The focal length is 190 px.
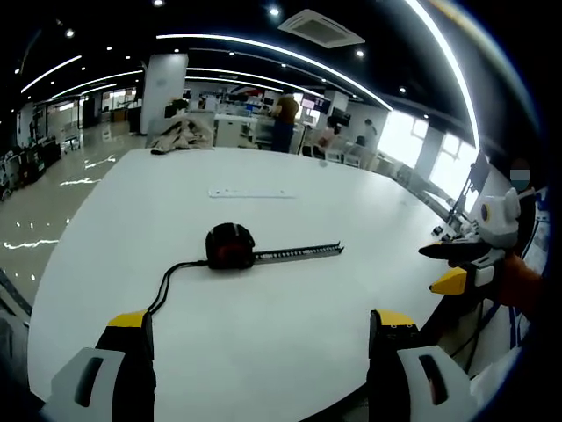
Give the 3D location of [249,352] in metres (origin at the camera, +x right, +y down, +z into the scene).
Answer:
(-0.029, 0.189, 0.222)

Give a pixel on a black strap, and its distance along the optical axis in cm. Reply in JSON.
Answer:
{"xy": [168, 279], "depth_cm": 28.5}

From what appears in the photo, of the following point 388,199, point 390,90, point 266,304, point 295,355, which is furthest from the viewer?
point 390,90

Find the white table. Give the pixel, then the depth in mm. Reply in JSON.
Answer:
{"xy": [290, 352], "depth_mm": 232}

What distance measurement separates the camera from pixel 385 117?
432.7cm

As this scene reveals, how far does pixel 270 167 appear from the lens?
883 millimetres

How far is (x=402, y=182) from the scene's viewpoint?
12.696 feet

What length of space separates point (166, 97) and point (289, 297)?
6.009m

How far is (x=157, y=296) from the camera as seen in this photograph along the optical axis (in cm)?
25.1

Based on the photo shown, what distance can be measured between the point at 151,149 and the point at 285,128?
8.398 feet

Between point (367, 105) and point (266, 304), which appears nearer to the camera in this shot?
point (266, 304)

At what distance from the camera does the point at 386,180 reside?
1.471 meters

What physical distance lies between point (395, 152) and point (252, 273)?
18.598 ft

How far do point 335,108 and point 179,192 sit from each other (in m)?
4.189

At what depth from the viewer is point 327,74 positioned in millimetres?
3927

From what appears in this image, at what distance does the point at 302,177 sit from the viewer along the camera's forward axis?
86.5cm

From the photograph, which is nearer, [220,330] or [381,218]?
[220,330]

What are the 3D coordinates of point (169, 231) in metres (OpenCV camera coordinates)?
(-0.229, 0.020, 0.384)

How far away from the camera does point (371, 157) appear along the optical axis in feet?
11.796
